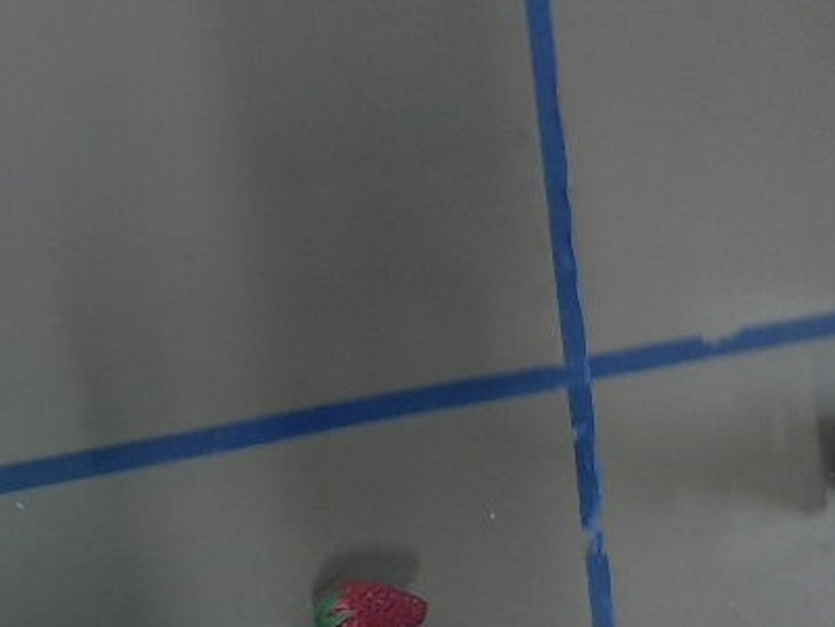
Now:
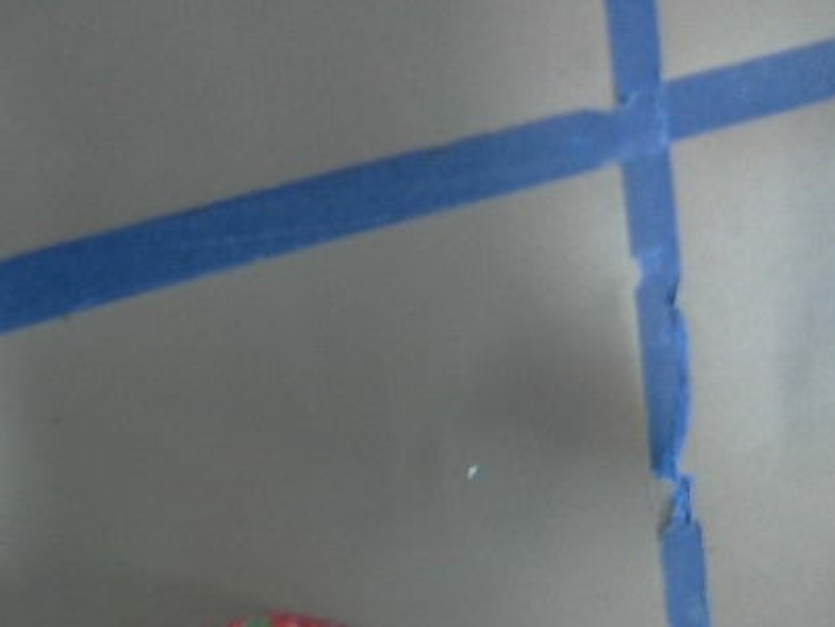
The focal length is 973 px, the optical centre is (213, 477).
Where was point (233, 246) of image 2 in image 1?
[397, 408]
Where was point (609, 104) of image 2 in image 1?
[562, 363]
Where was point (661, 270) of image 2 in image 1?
[585, 435]
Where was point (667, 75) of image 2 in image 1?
[590, 352]
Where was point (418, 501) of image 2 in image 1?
[468, 525]
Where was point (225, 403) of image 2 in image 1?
[387, 472]
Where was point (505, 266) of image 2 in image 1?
[513, 426]
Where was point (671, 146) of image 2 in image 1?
[592, 381]
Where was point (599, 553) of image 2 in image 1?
[555, 563]
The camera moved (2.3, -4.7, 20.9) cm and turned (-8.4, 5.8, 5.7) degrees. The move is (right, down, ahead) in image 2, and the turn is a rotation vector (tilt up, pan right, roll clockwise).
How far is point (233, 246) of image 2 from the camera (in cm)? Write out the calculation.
Same point in image 1: (397, 408)
Lens distortion: small
With the camera's turn undone = (397, 408) rotated by (8.4, -5.8, -5.7) degrees = (285, 251)
Shift in x = 285 - 233 = 52 px
Pixels from centre = 285 - 213 = 72 px
Depth = (focal length * move right - pixels from centre * move ahead) / shift = (973 * 2.3 - 72 * 20.9) / 52 = (2237.9 - 1504.8) / 52 = 733.1 / 52 = 14.1 cm
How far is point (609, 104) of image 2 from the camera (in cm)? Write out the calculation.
Same point in image 1: (562, 363)
Lens distortion: small
With the camera's turn undone = (562, 363) rotated by (8.4, -5.8, -5.7) degrees = (443, 191)
Shift in x = 443 - 609 = -166 px
Pixels from centre = 443 - 213 = 230 px
Depth = (focal length * move right - pixels from centre * move ahead) / shift = (973 * 2.3 - 230 * 20.9) / (-166) = (2237.9 - 4807) / (-166) = -2569.1 / (-166) = 15.5 cm
